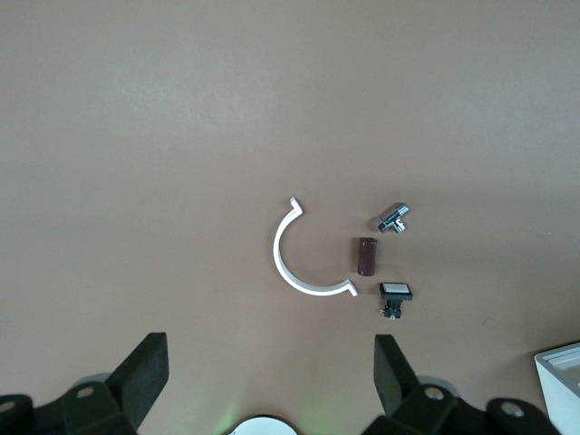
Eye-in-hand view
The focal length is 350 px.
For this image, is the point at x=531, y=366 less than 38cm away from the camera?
No
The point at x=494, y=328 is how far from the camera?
63.3cm
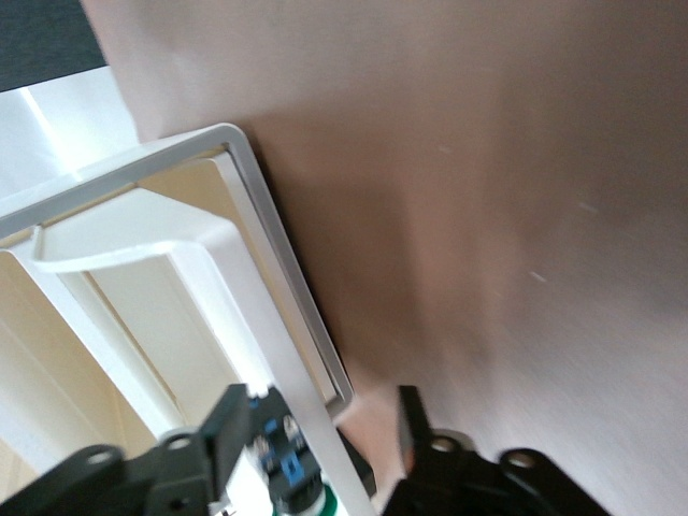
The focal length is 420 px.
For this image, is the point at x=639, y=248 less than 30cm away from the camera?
Yes
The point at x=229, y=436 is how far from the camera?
13.5cm
